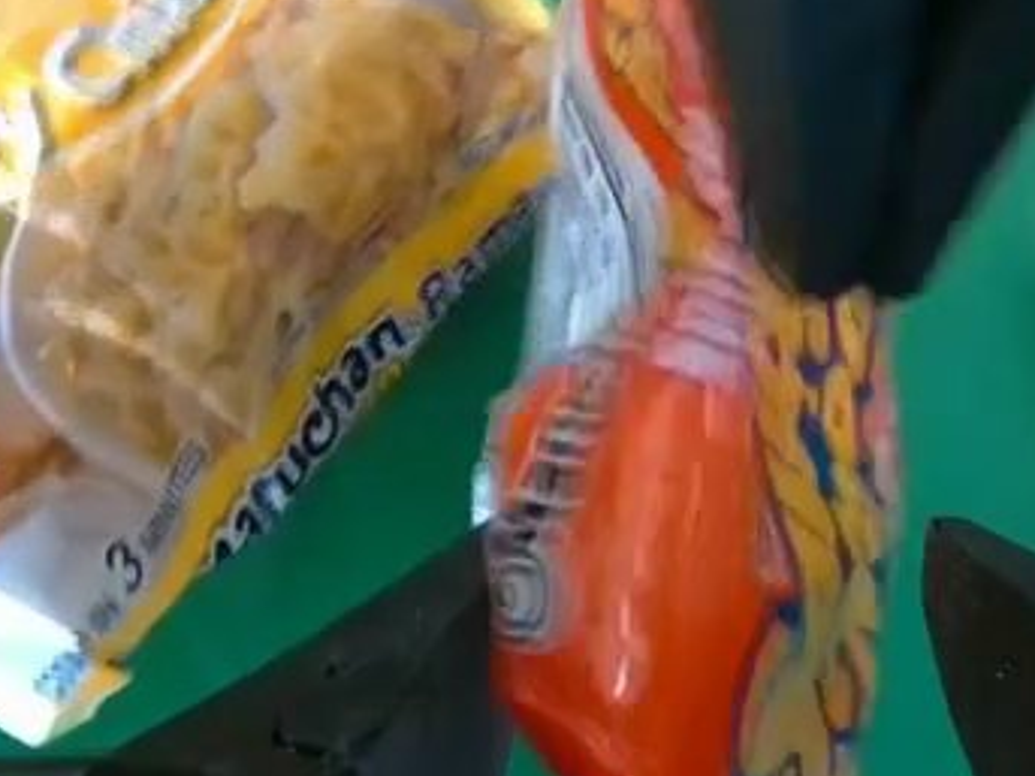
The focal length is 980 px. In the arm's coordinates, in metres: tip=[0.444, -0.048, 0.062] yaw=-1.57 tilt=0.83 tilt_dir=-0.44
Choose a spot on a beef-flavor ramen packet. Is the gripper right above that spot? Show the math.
Beef-flavor ramen packet: at (689, 454)
Spot straight below the gripper: (732, 557)
Error right in the image: about -0.018 m
Error up in the image: about 0.002 m
Image right, in the arm's axes = (cos(yaw), sin(yaw)) = (cos(-1.57), sin(-1.57)) = (0.001, -1.000)
Image up, in the arm's axes = (-sin(yaw), cos(yaw)) = (1.000, 0.001)
Move = error right * image right + error up * image up = -0.018 * (0.001, -1.000) + 0.002 * (1.000, 0.001) = (0.002, 0.018) m
Goal = tip + move = (0.444, -0.048) + (0.002, 0.018) = (0.446, -0.030) m
Distance to move = sqrt(0.002^2 + 0.018^2) = 0.018 m
Lined up (within 0.02 m)? 0.018 < 0.02, so yes
